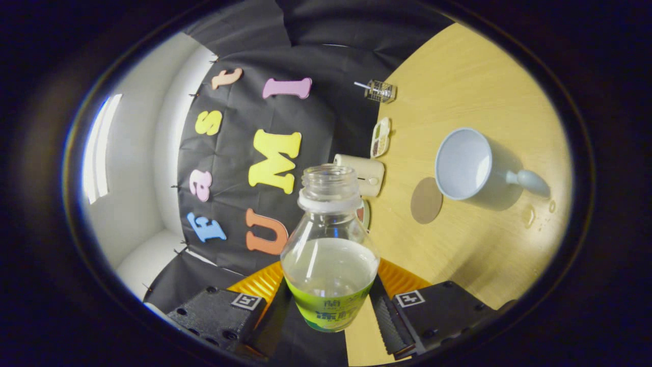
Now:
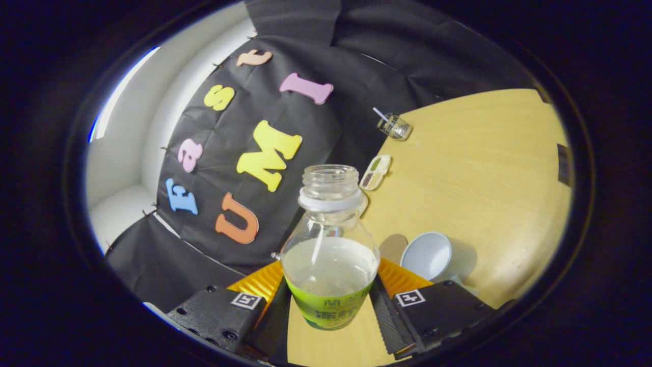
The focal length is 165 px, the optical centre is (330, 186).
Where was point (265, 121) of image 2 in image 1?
[260, 130]
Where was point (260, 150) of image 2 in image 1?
[265, 158]
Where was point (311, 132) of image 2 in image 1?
[308, 125]
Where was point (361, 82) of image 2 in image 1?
[334, 68]
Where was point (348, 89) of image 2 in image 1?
[326, 77]
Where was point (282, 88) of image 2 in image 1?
[265, 95]
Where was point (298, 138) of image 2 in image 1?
[297, 135]
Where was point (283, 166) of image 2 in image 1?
[292, 165]
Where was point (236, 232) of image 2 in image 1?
[268, 244]
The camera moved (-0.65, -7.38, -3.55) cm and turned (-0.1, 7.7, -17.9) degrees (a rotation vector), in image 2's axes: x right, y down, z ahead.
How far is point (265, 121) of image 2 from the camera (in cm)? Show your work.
In image 1: (260, 130)
Lens distortion: too large to triangulate
Depth by eye ≈ 82.8 cm
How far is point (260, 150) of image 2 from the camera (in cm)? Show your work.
In image 1: (265, 158)
Lens distortion: too large to triangulate
Depth by eye ≈ 84.9 cm
